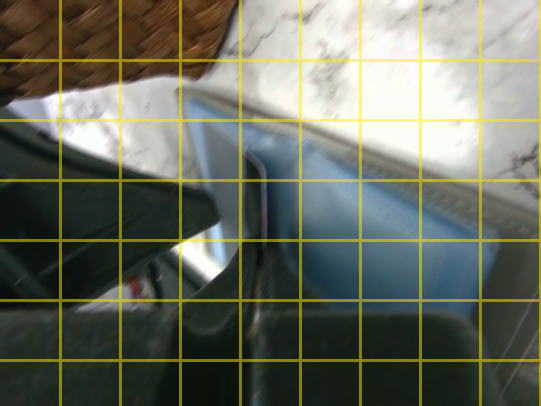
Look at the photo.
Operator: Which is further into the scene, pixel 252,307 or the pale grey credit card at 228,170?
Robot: the pale grey credit card at 228,170
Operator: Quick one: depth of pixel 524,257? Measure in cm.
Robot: approximately 7.9 centimetres
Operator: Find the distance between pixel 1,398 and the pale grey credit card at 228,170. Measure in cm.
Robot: approximately 12.9 centimetres
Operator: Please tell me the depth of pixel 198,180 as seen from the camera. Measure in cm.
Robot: approximately 19.4 centimetres
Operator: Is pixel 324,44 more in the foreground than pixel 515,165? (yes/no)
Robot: no
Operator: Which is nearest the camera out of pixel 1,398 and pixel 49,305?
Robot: pixel 1,398
